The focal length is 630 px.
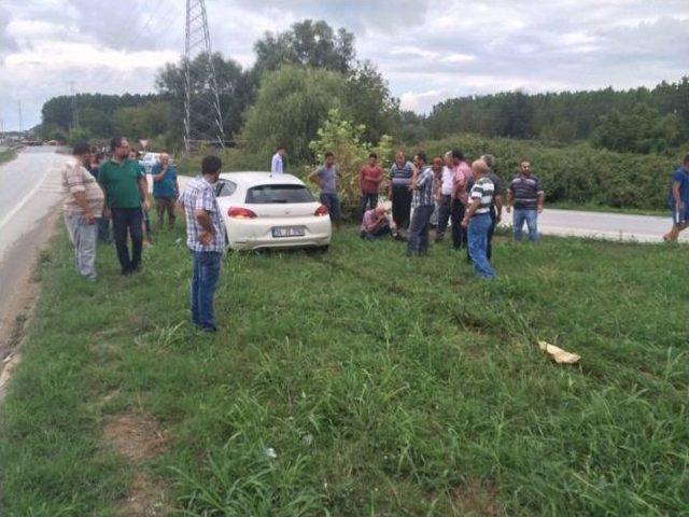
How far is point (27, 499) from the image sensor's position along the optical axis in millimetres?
3283

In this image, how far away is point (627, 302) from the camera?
687 centimetres

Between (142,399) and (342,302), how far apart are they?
2.75m

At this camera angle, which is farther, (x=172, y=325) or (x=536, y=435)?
(x=172, y=325)

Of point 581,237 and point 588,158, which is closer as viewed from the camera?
point 581,237

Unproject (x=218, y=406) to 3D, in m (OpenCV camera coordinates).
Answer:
(-0.87, 1.01, 4.34)

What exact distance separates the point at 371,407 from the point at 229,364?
145cm

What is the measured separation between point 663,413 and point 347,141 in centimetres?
1228

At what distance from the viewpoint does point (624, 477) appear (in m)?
3.38

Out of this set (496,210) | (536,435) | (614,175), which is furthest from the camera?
(614,175)

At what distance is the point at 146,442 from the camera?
13.2 ft

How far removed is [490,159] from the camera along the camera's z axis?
28.6 ft

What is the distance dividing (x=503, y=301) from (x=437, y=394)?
2774mm

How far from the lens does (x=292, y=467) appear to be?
3490 millimetres

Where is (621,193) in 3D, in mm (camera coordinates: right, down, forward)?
(9914, -2329, 22625)

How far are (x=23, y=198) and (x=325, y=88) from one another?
14.8m

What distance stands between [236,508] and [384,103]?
30.8 m

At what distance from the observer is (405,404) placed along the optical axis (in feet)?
14.0

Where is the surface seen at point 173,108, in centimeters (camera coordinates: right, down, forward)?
(-1688, -1486, 6259)

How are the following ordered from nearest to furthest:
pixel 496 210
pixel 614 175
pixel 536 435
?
pixel 536 435, pixel 496 210, pixel 614 175

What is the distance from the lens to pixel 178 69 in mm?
62812

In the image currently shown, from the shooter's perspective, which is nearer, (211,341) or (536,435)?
(536,435)

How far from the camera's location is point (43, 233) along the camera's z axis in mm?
14289
